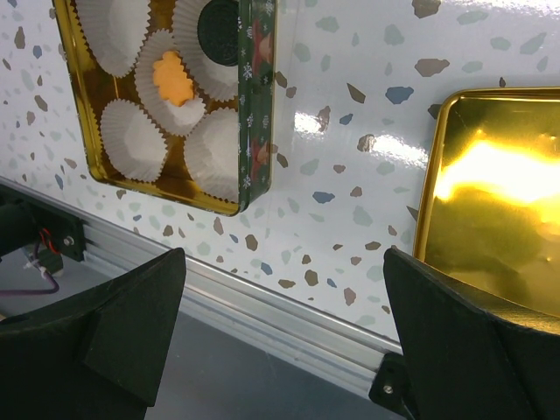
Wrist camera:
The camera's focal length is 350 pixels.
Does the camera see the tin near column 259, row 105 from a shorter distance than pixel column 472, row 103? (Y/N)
N
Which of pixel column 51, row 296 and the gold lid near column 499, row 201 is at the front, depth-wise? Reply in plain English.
Between pixel column 51, row 296 and the gold lid near column 499, row 201, the one more in the foreground is the gold lid near column 499, row 201.
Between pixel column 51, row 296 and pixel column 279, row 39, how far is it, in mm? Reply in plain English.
The 3D distance between pixel column 279, row 39 and pixel column 51, row 296 comes to 567 mm.
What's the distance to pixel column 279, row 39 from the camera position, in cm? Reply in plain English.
In this image, the depth of pixel column 279, row 39 is roughly 26.1 cm.
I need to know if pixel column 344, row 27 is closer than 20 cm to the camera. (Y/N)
N
